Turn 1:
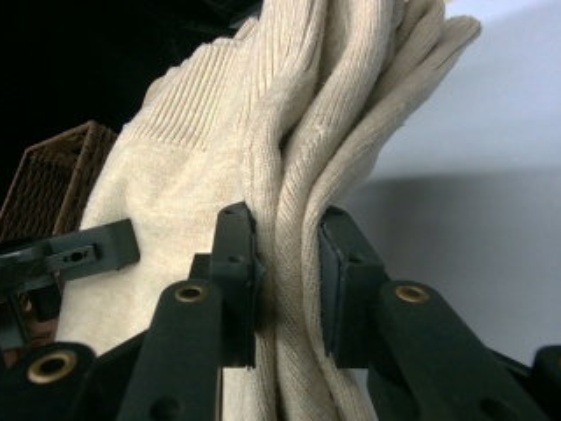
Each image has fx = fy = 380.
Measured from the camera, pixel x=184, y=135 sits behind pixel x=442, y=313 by 4.7 inches.
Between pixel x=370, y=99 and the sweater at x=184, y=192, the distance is 4.1 inches.
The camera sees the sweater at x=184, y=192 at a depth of 7.0 inches.
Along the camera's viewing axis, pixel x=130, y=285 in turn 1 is 7.5 inches out.
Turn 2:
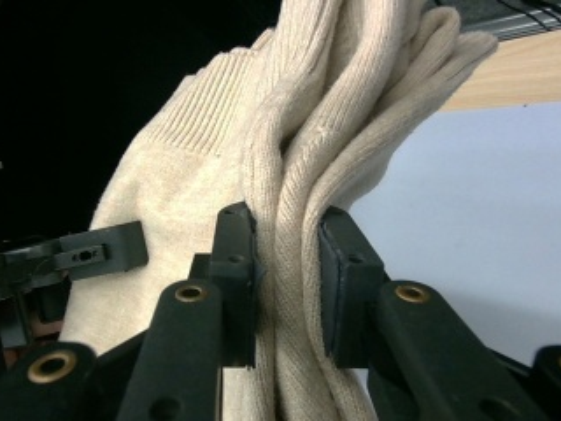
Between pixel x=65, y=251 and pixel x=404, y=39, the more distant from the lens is pixel x=65, y=251.
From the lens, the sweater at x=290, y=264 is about 3.6 inches away.
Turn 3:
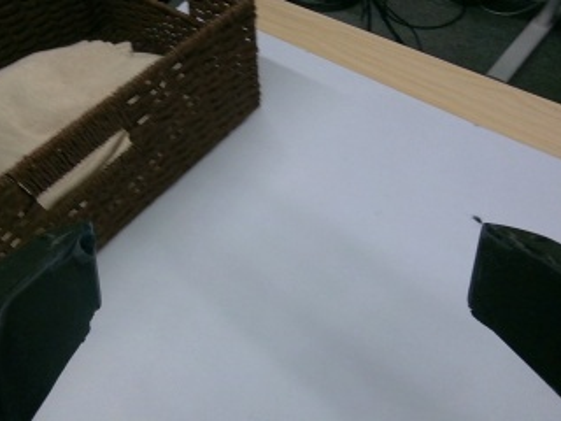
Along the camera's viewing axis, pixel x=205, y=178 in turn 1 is 6.8 inches out.
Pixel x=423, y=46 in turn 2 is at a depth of 4.2 inches.
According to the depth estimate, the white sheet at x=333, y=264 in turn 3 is 12.2 inches from the camera.
